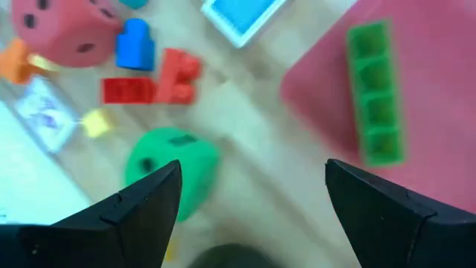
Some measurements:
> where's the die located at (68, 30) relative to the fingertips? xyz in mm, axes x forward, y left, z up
(143, 187, 127)
